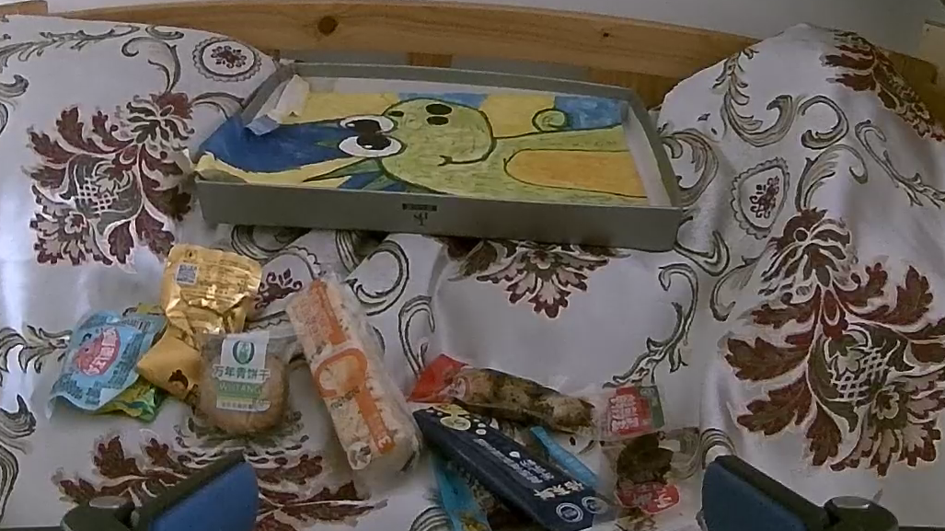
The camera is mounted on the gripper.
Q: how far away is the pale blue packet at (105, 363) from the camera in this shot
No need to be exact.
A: 37 cm.
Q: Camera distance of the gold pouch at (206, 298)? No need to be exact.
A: 41 cm.
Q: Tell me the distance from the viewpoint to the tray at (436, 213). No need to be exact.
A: 47 cm.
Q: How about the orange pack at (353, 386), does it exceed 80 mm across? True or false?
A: False.
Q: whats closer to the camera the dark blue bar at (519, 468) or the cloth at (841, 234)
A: The dark blue bar.
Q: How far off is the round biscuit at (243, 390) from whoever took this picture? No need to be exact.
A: 37 cm.
